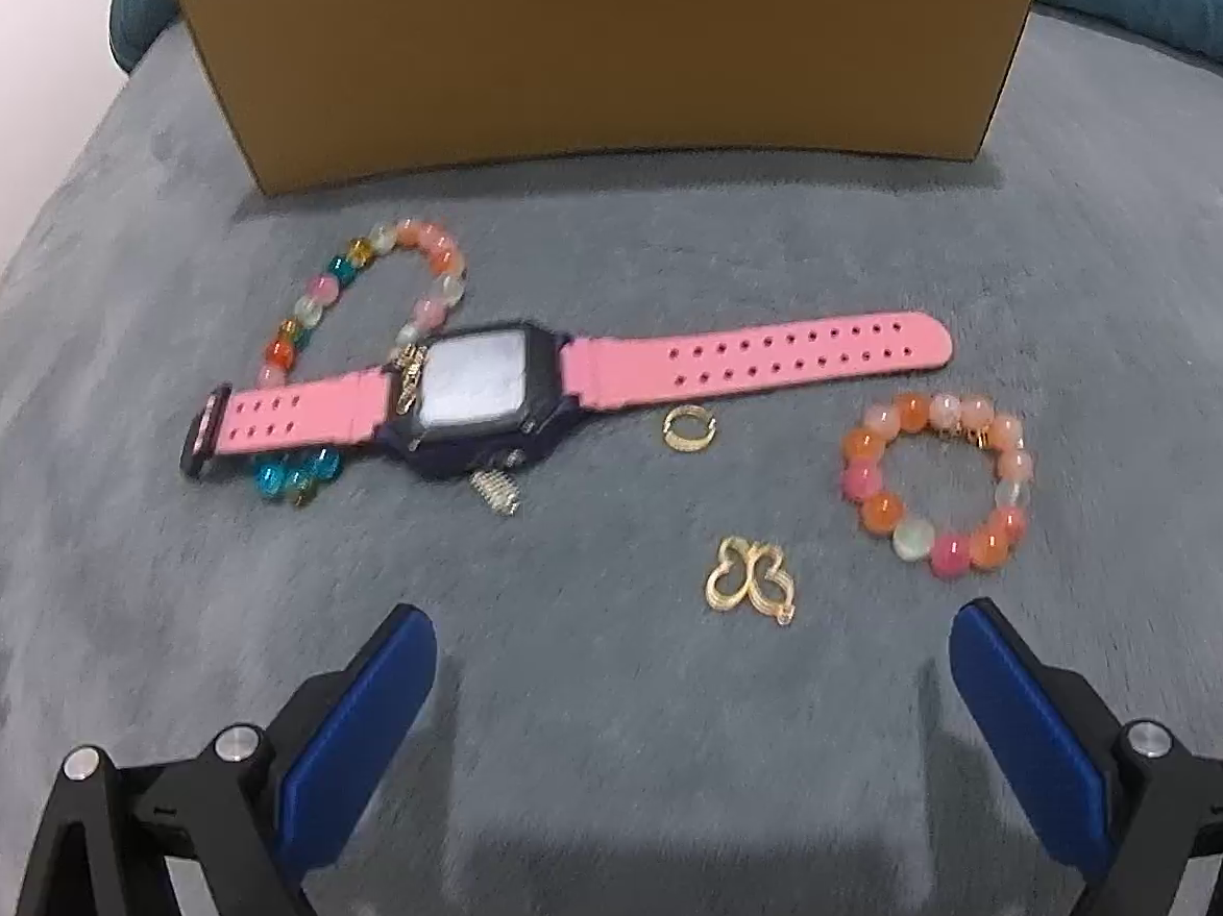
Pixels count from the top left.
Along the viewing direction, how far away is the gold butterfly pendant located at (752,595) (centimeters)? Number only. 13.9
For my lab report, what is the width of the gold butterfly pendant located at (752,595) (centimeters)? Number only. 2.0
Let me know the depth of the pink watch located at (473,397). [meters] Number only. 0.154
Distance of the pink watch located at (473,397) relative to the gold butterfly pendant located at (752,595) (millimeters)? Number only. 83
